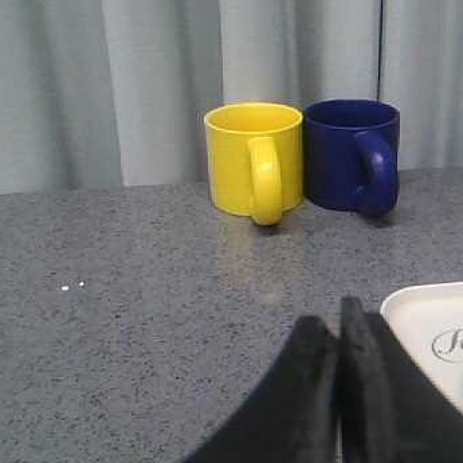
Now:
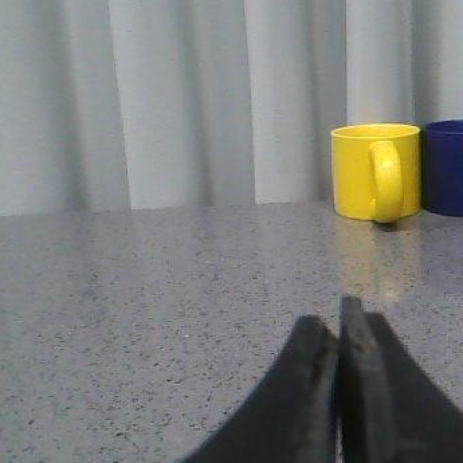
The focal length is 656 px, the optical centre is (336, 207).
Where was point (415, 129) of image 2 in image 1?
[297, 117]
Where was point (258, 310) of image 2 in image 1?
[120, 373]
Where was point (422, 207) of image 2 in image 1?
[304, 197]
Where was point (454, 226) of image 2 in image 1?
[336, 227]
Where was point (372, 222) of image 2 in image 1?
[251, 221]
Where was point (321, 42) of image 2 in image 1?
[190, 6]
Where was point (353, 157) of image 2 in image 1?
[229, 152]
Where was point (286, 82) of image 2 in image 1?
[151, 54]
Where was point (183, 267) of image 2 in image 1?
[35, 299]
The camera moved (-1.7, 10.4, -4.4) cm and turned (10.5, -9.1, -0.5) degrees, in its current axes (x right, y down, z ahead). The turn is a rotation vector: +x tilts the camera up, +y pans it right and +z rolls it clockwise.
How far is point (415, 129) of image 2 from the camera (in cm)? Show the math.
In image 1: (297, 117)
Lens distortion: small
Without the rotation = (297, 117) rotated by (-10.5, 9.1, 0.5) degrees = (402, 238)
Disparity in y = 238 - 129 = 109 px
Pixels from centre = 238 - 207 = 31 px
Depth = (focal length · move down - pixels from centre · move ahead) / disparity = (656 · 10.4 - 31 · (-4.4)) / 109 = (6822.4 - (-136.4)) / 109 = 6958.8 / 109 = 63.8 cm
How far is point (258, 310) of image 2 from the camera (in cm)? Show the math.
In image 1: (120, 373)
Lens distortion: small
Without the rotation = (120, 373) rotated by (-10.5, 9.1, 0.5) degrees = (219, 498)
Disparity in y = 498 - 310 = 188 px
Pixels from centre = 498 - 207 = 291 px
Depth = (focal length · move down - pixels from centre · move ahead) / disparity = (656 · 10.4 - 291 · (-4.4)) / 188 = (6822.4 - (-1280.4)) / 188 = 8102.8 / 188 = 43.1 cm
